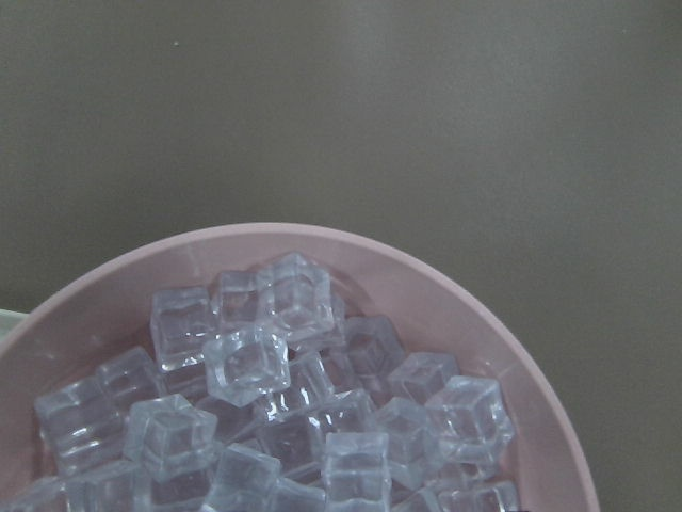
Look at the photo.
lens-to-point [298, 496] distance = 17.8 centimeters
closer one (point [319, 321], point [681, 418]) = Point [319, 321]
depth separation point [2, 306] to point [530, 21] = 7.5 centimeters
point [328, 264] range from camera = 18.2 centimeters
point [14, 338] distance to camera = 14.5 centimeters
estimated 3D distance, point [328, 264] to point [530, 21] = 24.2 centimeters
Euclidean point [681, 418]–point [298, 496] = 21.6 centimeters
